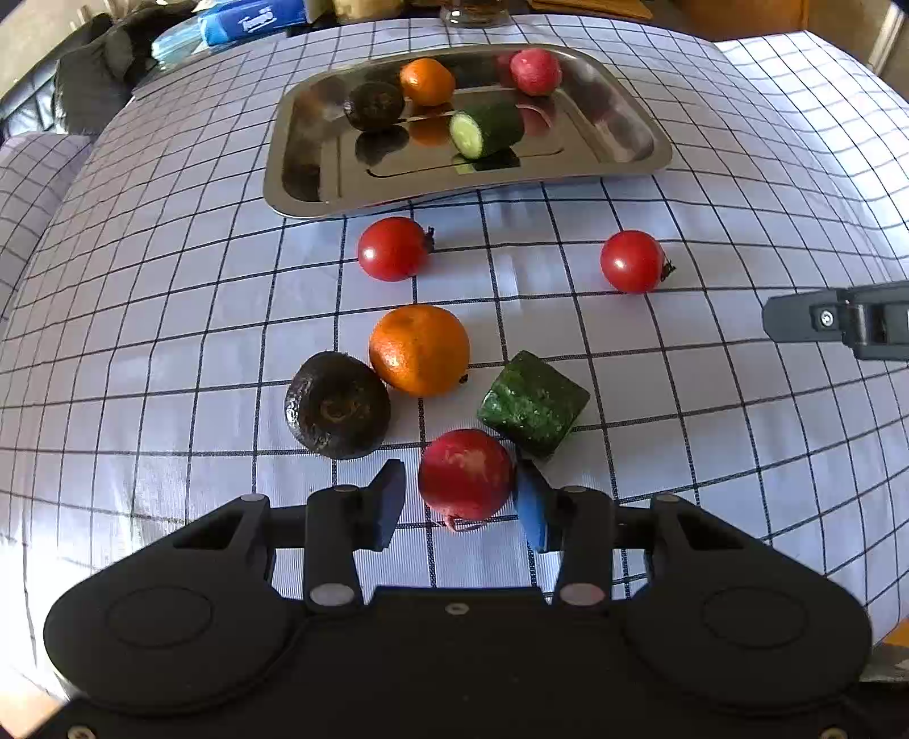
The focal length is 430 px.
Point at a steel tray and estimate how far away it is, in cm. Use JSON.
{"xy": [326, 167], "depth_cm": 26.1}
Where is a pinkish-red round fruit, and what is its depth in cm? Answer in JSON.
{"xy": [465, 468], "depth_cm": 14.1}
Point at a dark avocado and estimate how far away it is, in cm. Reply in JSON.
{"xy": [336, 401], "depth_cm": 16.6}
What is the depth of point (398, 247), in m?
0.20
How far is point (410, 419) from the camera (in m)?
0.19
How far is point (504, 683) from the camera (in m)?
0.04
